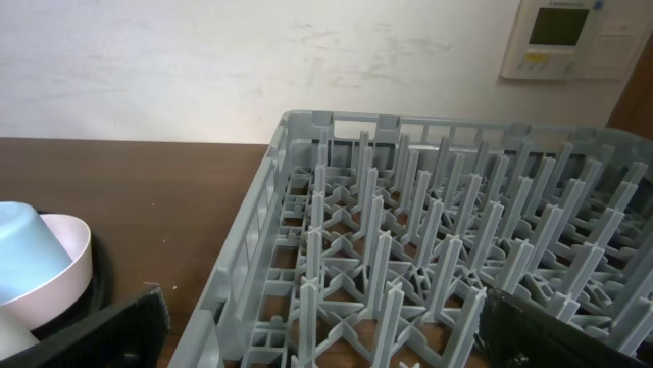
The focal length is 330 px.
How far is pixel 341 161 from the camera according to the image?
50.6cm

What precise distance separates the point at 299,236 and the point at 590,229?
35.1 cm

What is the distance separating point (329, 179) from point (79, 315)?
0.32 metres

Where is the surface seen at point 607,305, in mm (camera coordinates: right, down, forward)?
(258, 111, 298)

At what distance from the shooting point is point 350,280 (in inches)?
11.91

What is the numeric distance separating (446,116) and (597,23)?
0.27 m

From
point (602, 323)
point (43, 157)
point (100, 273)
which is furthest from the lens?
point (43, 157)

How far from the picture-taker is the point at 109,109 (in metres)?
0.59

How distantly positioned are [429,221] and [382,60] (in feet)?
1.15

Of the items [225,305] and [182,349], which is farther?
[225,305]

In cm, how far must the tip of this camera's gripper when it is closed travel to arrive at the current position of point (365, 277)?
22.7

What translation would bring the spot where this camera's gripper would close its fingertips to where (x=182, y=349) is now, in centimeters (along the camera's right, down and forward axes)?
(-6.7, 4.4, 6.1)

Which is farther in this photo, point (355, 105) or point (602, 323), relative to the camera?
point (355, 105)

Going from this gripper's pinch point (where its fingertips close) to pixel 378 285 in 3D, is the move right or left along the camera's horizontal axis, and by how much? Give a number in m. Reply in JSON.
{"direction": "right", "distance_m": 0.046}

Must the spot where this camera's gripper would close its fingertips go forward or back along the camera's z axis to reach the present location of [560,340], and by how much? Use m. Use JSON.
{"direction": "back", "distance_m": 0.030}

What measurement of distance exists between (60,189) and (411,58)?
0.57 meters

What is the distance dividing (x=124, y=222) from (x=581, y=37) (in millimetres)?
746

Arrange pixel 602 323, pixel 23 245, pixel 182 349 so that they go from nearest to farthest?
pixel 182 349 < pixel 23 245 < pixel 602 323

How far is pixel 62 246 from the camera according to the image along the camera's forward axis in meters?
0.29

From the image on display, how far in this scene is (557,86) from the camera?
1.929 ft

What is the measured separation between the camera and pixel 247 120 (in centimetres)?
60.3

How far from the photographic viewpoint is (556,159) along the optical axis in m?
0.45

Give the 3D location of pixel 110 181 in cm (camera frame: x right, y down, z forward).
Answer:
(-31.6, -0.2, 48.7)

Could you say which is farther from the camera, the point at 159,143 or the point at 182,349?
the point at 159,143

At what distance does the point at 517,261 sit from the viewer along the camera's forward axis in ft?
0.83

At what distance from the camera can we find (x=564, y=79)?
1.899 feet

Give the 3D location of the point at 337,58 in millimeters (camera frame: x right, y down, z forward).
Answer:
(23, -208, 554)
